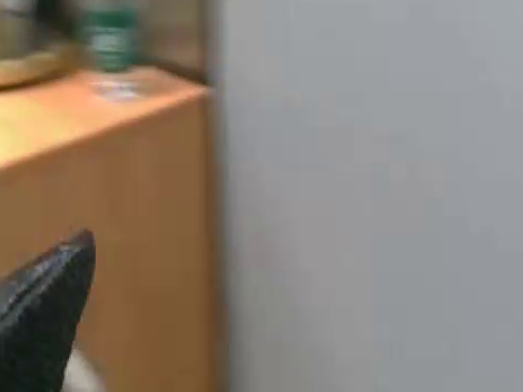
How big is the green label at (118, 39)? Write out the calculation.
Actual span ≈ 5.5 cm
Opposite edges: (87, 41), (136, 39)
Apparent span = √((136 - 87)² + (41 - 39)²) = 49 px
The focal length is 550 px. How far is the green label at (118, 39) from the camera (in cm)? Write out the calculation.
Distance = focal length × actual span / apparent span = 550 × 5.5 / 49 = 61.7 cm
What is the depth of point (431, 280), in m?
0.53
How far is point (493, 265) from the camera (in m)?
0.48
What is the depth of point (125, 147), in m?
0.58
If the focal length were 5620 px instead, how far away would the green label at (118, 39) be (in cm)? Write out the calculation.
Distance = focal length × actual span / apparent span = 5620 × 5.5 / 49 = 630.8 cm
